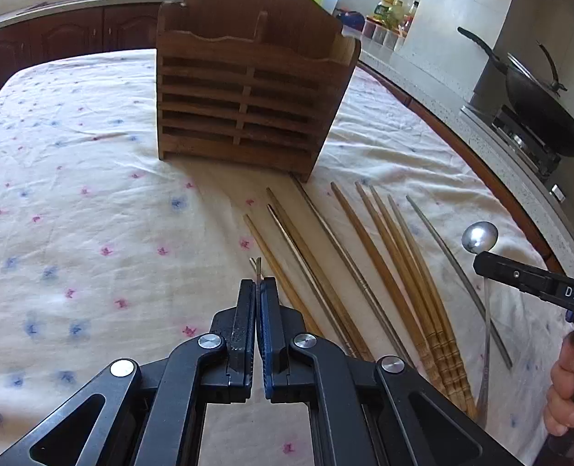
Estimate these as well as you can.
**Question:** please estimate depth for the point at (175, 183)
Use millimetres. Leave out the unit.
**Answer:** 215

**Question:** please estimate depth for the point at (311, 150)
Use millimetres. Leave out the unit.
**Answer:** 239

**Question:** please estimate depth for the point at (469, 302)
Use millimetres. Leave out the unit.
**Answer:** 228

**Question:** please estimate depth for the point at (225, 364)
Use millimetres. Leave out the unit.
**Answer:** 76

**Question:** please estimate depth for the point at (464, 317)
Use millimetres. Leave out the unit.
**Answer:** 214

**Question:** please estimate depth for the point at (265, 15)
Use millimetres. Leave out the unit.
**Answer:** 151

